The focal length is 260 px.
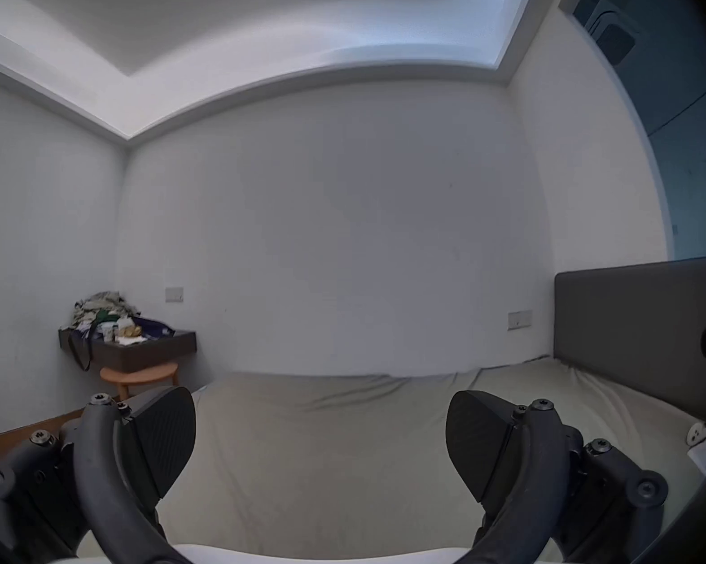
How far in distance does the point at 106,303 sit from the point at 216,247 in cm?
104.7

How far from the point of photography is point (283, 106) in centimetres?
141.9

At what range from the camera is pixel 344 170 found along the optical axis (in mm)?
1392

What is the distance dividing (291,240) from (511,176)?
1.408 metres

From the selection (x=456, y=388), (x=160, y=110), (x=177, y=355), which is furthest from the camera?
(x=160, y=110)

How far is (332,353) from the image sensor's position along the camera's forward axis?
54.66 inches

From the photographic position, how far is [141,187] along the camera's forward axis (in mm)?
1508

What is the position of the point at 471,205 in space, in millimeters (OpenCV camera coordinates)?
(692, -430, 1337)

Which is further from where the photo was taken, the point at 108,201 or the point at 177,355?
the point at 108,201

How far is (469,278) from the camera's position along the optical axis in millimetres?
1335

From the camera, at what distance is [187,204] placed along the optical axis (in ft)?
4.813

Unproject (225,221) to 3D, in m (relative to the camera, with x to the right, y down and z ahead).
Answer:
(-0.802, -0.379, 1.444)

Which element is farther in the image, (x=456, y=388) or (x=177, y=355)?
(x=177, y=355)

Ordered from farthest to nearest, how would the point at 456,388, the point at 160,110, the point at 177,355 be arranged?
the point at 160,110, the point at 177,355, the point at 456,388

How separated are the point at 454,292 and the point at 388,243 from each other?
45.7 centimetres

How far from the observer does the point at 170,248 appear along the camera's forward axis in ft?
4.839

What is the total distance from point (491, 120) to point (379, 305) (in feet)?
4.656

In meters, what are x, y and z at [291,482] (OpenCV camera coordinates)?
(-0.145, 0.540, 0.534)

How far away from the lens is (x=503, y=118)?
4.309 feet

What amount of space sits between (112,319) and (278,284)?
3.575 feet

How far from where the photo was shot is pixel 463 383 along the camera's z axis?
114.7 cm

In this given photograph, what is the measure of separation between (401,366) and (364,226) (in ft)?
2.615
